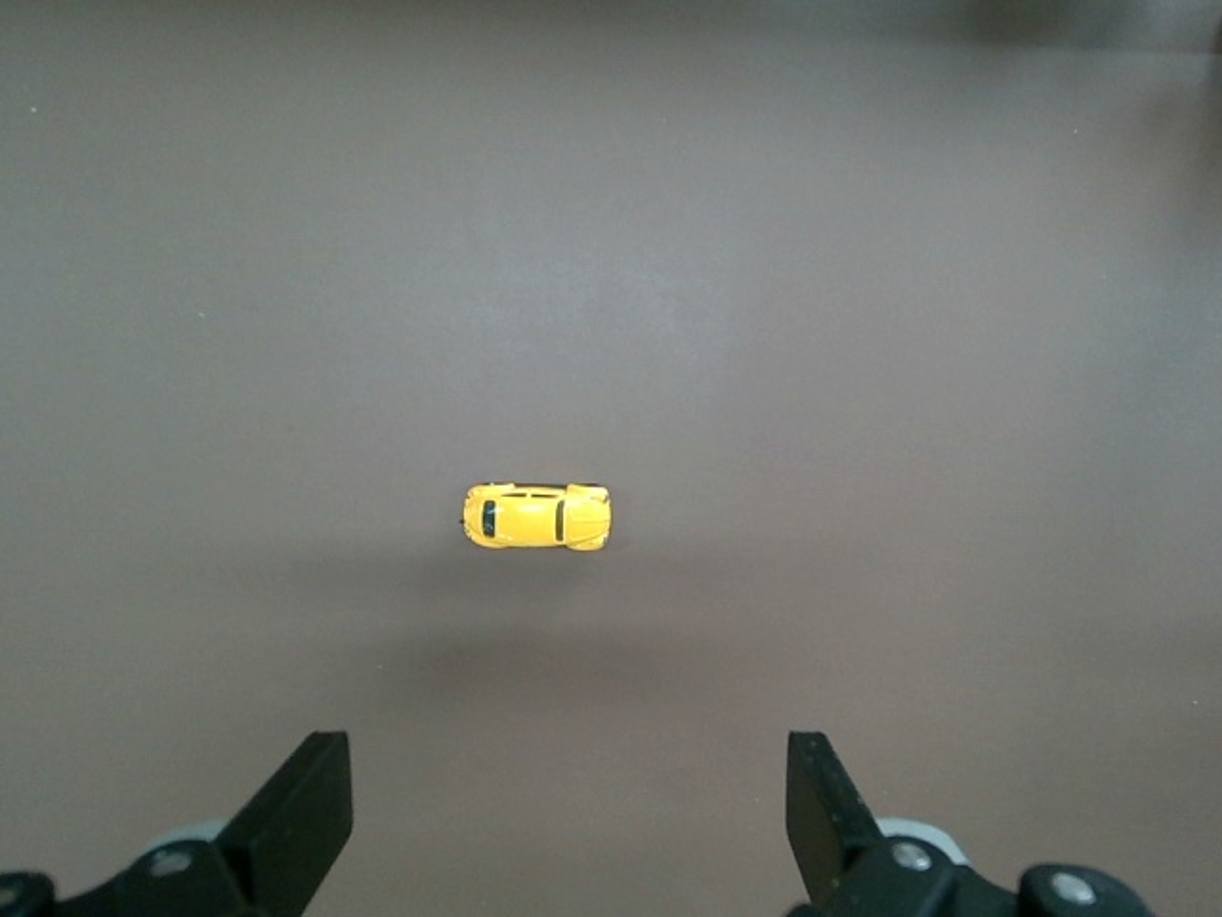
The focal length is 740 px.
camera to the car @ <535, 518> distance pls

52.3 cm

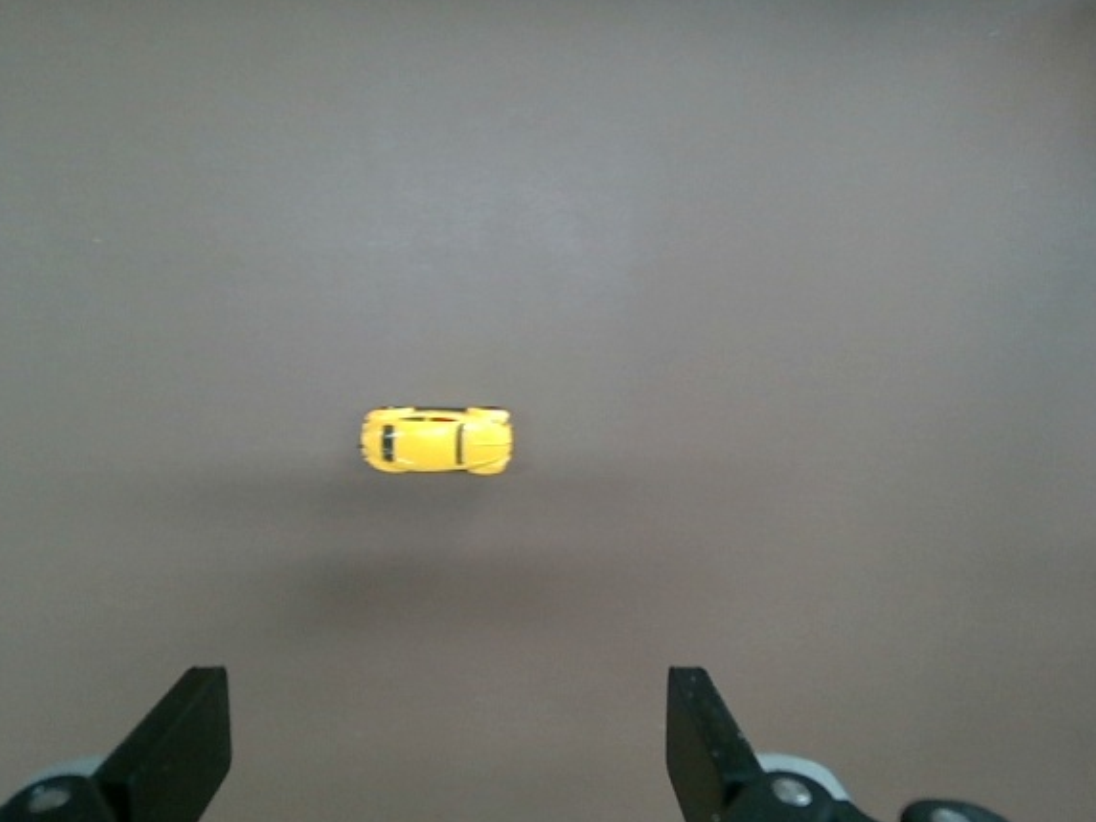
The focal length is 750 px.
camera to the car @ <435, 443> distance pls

51.7 cm

